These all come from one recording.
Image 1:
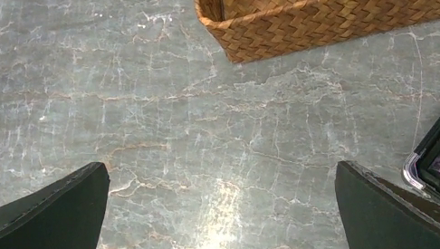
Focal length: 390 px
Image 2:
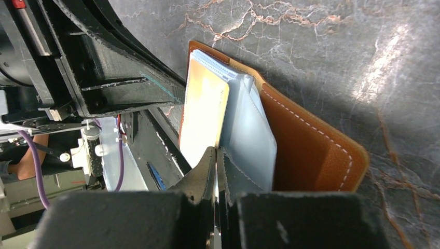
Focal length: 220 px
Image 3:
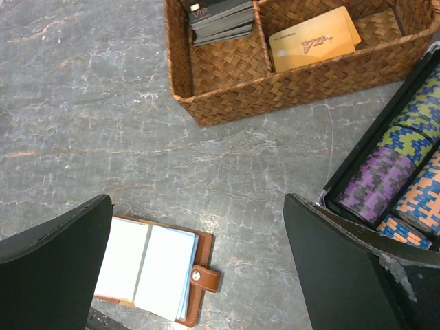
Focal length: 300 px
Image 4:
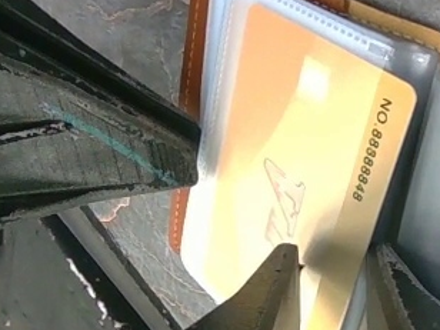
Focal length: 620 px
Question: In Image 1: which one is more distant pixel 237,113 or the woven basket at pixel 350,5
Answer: Pixel 237,113.

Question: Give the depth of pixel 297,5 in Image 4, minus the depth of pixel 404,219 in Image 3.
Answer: -0.13 m.

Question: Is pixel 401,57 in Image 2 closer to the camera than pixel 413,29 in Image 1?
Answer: Yes.

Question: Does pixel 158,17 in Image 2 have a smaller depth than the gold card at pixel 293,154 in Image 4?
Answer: No.

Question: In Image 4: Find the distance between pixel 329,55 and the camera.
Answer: 0.13 m.

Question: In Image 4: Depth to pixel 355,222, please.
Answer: 0.14 m.

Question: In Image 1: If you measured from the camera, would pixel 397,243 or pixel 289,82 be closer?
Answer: Pixel 397,243.

